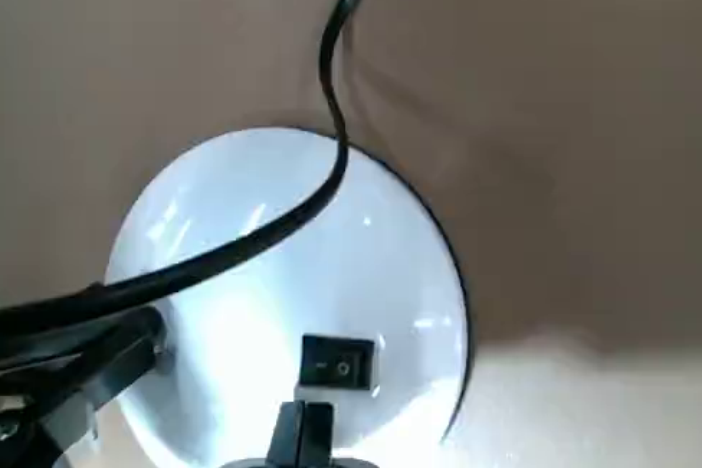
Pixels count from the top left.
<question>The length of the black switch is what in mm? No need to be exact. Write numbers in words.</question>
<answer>twenty-four millimetres</answer>
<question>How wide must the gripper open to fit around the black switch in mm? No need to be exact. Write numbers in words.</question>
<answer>sixteen millimetres</answer>
